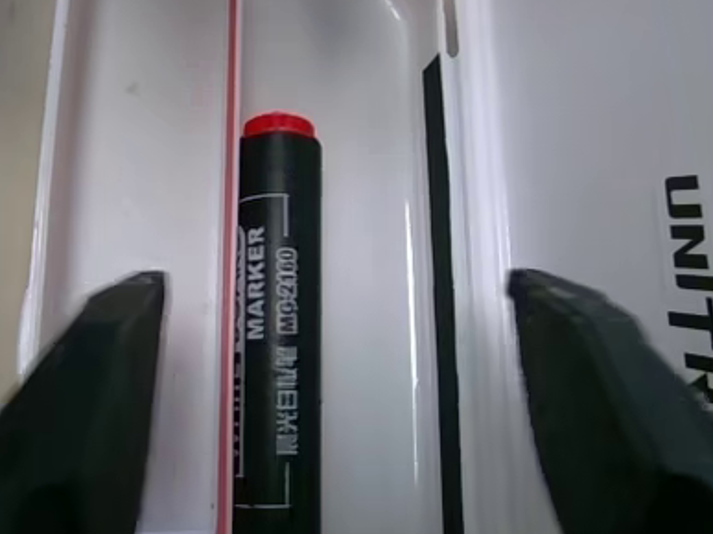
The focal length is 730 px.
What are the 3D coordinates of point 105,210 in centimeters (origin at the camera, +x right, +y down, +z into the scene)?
(-5.4, -1.2, 15.0)

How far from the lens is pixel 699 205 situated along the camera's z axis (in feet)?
0.393

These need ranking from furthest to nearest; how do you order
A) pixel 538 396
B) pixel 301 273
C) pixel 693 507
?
pixel 301 273, pixel 538 396, pixel 693 507

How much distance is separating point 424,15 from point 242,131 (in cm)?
5.8

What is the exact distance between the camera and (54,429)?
8.0 centimetres

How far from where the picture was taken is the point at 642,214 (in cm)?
12.9

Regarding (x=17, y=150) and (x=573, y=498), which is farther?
(x=17, y=150)

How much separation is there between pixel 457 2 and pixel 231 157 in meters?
0.066

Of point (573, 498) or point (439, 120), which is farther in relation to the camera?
point (439, 120)

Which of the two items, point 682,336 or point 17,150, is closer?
point 682,336

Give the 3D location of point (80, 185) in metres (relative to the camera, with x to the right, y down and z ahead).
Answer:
(-0.059, -0.018, 0.150)

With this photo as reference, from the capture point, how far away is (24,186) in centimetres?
14.9

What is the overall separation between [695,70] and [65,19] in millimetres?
124

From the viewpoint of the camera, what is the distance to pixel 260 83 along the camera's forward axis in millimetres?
166

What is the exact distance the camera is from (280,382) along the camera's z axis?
0.461 feet

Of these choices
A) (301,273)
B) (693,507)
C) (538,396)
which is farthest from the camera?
(301,273)

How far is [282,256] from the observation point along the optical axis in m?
0.146

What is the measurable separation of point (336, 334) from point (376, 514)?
3.8 cm

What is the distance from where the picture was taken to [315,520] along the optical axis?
140mm

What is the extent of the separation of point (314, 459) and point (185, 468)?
27 millimetres

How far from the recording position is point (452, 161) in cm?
16.6

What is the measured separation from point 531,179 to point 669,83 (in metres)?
0.034

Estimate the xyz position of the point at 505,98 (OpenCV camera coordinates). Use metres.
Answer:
(0.032, -0.037, 0.162)
